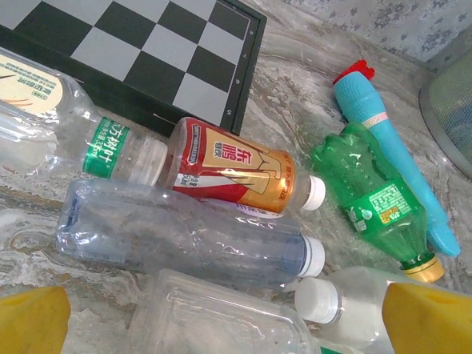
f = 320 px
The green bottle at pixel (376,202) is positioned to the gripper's right.
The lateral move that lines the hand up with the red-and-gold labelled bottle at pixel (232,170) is 0.2 inches right.
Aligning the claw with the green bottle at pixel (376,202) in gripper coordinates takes 5.3 inches right and 2.4 inches down.
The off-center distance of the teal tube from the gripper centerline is 7.8 inches right.
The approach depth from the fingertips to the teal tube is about 10.4 inches.
